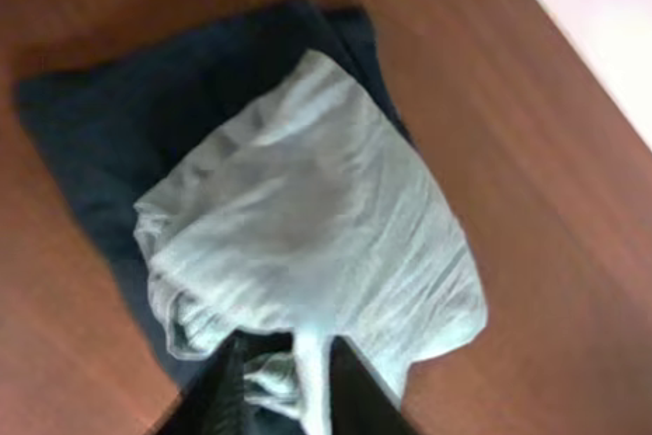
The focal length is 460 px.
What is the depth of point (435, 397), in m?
0.375
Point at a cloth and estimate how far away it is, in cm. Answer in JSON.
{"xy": [303, 240], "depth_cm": 26.3}
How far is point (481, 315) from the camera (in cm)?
30.2
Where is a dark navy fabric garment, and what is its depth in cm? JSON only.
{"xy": [118, 115], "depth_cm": 27.6}
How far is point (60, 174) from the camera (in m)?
0.291
